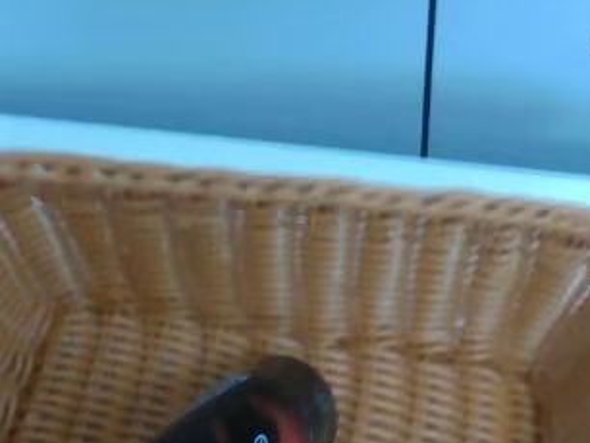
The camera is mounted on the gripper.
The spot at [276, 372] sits 0.463m from the camera.
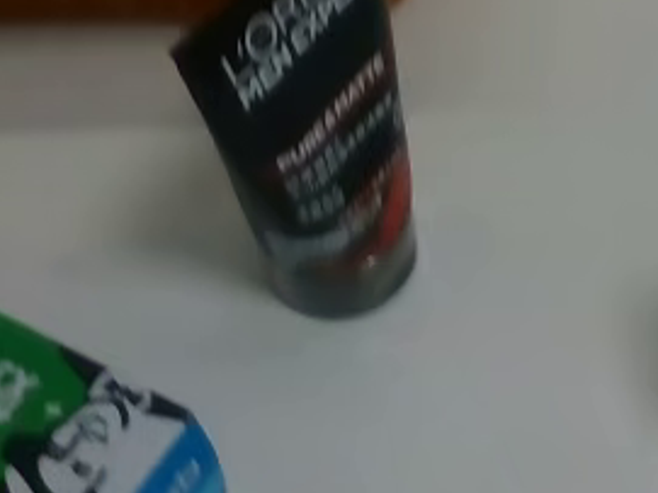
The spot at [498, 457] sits 0.424m from the camera.
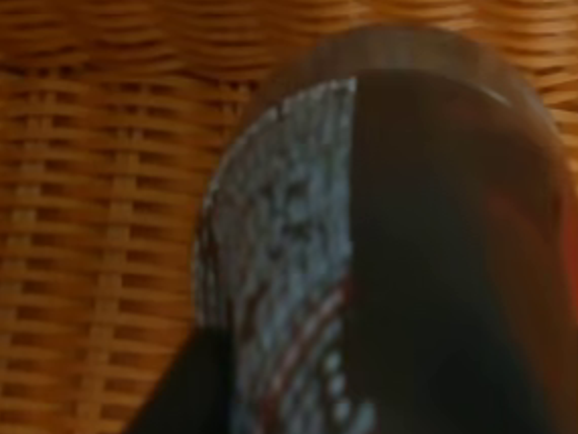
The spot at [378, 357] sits 0.083m from the camera.
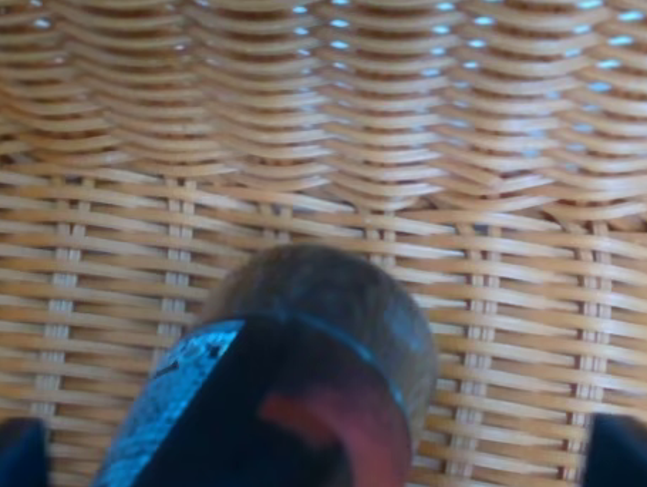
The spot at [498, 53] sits 0.153m from the camera.
